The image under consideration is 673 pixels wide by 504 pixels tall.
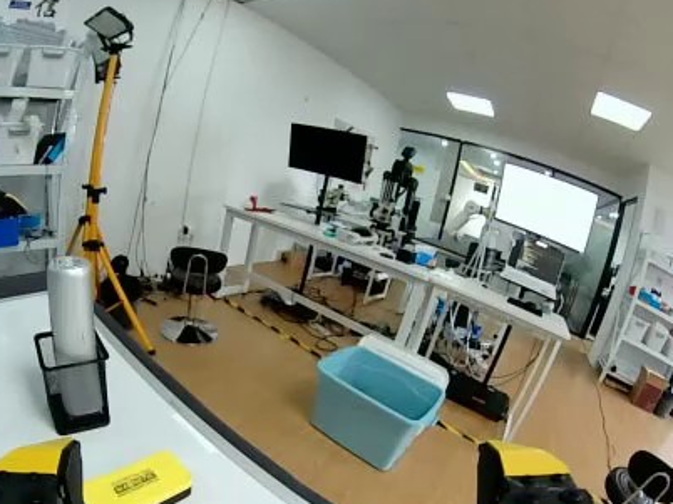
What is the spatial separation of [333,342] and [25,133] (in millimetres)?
2349

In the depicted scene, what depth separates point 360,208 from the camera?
383.5 cm

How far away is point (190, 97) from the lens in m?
2.547

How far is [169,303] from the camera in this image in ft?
7.630

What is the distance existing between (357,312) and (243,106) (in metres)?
2.196

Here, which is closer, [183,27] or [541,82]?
[183,27]

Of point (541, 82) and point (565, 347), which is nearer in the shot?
point (541, 82)

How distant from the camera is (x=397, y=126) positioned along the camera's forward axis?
5.780 meters

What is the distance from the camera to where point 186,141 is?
2.647 meters

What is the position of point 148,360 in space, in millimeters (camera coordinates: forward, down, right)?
(462, 162, -284)

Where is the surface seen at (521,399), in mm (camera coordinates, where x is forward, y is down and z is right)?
(1878, 871, 1212)

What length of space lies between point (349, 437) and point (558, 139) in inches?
196.17

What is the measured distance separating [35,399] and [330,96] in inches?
172.83

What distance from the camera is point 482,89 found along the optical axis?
147.02 inches

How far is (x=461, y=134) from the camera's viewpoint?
17.704 feet

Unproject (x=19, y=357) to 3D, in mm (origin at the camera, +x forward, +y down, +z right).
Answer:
(342, 142, -459)

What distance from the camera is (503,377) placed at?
2616 millimetres

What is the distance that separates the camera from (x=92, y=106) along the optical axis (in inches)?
73.30

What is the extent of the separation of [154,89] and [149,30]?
506 mm

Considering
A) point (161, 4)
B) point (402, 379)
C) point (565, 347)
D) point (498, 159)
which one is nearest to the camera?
point (402, 379)

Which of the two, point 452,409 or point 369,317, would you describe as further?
point 369,317

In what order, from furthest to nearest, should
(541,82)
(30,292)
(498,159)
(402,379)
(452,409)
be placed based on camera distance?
(498,159) → (541,82) → (452,409) → (402,379) → (30,292)

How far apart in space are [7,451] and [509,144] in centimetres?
608.6
